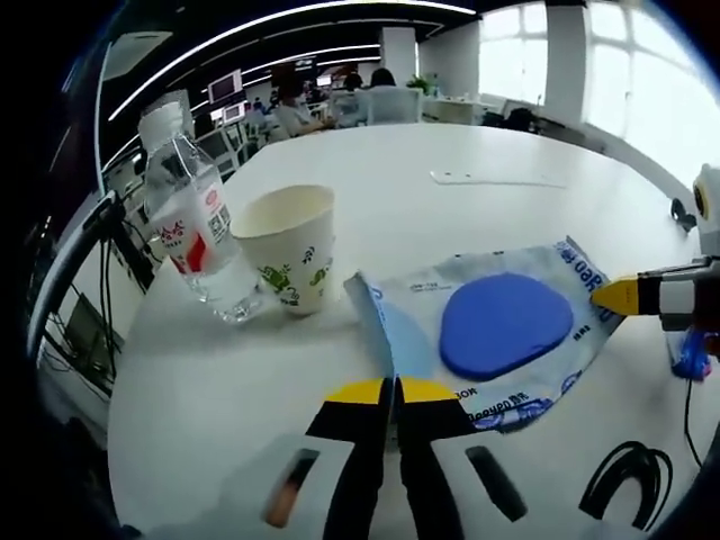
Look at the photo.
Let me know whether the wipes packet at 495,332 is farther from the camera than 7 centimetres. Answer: Yes.
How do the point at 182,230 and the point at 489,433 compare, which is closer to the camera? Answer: point at 489,433
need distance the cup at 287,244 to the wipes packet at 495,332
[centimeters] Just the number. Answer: 14.0
